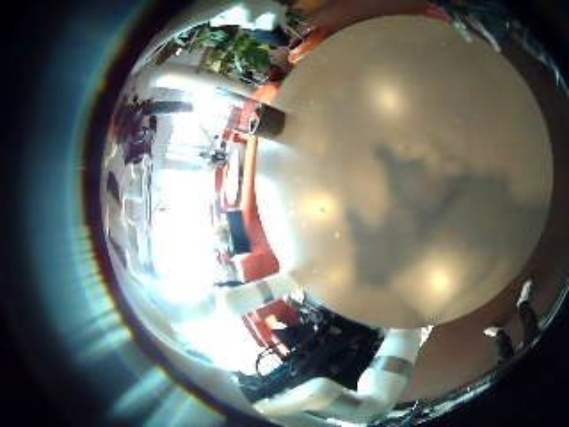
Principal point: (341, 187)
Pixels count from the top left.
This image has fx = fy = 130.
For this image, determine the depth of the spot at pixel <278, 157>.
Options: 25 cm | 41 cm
41 cm
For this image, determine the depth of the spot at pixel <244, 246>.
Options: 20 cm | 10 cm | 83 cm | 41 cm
83 cm
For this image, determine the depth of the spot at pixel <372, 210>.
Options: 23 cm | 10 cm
23 cm
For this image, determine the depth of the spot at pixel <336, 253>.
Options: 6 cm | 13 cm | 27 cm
27 cm
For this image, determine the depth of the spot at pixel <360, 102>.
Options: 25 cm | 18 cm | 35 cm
25 cm
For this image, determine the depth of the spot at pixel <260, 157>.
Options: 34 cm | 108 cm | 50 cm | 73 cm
50 cm
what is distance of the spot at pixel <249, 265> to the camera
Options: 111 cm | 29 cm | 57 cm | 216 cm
111 cm
